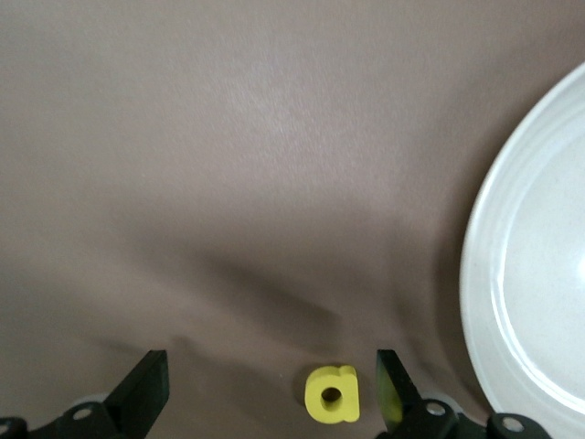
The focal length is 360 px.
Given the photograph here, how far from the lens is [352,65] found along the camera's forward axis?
0.502 feet

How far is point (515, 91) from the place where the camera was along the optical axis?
0.15 m

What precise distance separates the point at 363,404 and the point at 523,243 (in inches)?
4.15

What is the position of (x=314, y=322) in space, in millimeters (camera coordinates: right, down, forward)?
(9, 46, 167)

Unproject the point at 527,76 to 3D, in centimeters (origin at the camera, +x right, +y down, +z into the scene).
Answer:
(10.1, -6.4, 15.2)

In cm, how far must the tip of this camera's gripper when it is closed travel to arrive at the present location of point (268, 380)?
1.5

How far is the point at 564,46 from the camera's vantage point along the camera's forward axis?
0.492 feet

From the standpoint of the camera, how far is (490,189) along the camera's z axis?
139 millimetres

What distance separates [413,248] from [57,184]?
0.17 m

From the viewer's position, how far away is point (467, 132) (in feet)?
0.51

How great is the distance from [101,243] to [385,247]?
0.13 metres

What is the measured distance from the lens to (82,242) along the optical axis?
16.4cm

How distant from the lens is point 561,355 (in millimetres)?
162

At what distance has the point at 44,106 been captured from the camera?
158mm

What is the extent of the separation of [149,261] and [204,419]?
0.08 meters

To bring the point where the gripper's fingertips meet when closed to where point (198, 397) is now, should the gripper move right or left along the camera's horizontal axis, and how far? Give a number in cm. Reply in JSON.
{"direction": "left", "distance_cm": 3.7}

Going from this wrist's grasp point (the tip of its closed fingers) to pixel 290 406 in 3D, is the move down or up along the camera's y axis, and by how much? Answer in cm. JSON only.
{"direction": "down", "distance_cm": 2.7}

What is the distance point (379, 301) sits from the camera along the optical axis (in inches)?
6.49

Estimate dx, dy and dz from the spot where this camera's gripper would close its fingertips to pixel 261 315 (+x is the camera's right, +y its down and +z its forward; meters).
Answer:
(-0.005, -0.019, 0.002)

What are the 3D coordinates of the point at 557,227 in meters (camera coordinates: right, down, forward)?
(0.115, 0.002, 0.154)

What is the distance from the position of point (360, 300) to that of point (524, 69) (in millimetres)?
124

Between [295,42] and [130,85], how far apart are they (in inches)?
2.97
